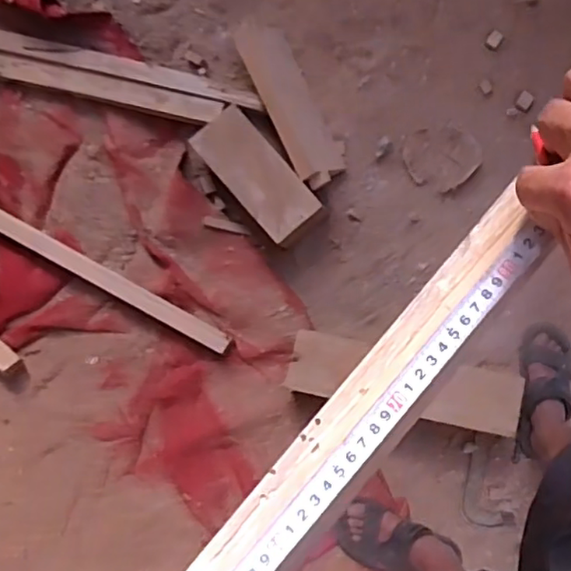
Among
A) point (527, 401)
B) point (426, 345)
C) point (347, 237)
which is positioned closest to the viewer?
point (426, 345)

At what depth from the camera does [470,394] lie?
113.6 centimetres

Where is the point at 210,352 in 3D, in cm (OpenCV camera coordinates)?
(-12.8, 13.4, 129.8)

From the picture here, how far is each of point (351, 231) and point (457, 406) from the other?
16.82 inches

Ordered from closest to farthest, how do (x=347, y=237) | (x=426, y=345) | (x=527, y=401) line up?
(x=426, y=345) < (x=527, y=401) < (x=347, y=237)

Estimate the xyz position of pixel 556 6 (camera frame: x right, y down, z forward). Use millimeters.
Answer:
(597, -615, 1218)

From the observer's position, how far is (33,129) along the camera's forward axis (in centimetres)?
143.3

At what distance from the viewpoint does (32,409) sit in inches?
55.25

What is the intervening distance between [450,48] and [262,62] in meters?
0.398

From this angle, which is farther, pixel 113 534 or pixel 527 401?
pixel 113 534

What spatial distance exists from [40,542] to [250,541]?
1222 mm

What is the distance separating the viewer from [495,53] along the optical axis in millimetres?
1237

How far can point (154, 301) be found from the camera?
132.8cm

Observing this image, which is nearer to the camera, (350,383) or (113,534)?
(350,383)

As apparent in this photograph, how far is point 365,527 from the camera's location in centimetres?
123.2

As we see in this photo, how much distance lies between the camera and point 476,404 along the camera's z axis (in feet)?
3.695

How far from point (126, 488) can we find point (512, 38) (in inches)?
49.07

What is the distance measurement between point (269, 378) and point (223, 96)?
588mm

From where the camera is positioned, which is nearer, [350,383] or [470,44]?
[350,383]

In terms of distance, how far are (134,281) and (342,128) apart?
53.9 cm

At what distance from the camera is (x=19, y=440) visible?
1.403 metres

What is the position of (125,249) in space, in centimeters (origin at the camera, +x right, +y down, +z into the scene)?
(-30.7, -7.6, 140.1)

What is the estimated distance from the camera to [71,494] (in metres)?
1.384
